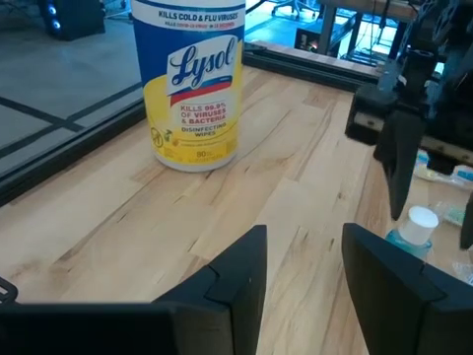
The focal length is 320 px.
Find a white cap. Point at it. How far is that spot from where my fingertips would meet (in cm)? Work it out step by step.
Where the fingertips would meet: at (308, 236), depth: about 11.0 cm
White cap: at (418, 227), depth: about 22.9 cm
Ahead = object depth - fingertip depth = 22.9 - 11.0 = 11.9 cm
Right of the fingertips: about 9.0 cm
Down from the fingertips: about 1.5 cm
Straight-line distance = sqrt(ahead^2 + right^2 + down^2) = sqrt(11.9^2 + 9.0^2 + 1.5^2) = 15.0 cm
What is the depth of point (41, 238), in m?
0.29
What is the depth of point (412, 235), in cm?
23.5
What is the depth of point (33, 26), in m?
3.27
